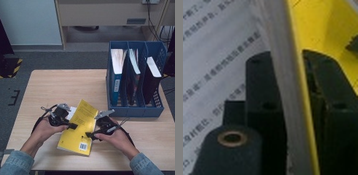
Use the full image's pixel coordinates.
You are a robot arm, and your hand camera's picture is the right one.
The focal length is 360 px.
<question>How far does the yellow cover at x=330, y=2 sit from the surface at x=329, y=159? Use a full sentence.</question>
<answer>The vector from the surface at x=329, y=159 to the yellow cover at x=330, y=2 has a length of 4.6 inches.</answer>
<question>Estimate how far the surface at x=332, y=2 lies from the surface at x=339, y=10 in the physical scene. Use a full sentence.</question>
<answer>distance from the surface at x=339, y=10 to the surface at x=332, y=2 is roughly 0.2 inches</answer>
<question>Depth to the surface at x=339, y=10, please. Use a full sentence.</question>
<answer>From where the picture was taken, the surface at x=339, y=10 is about 7.0 inches away.</answer>
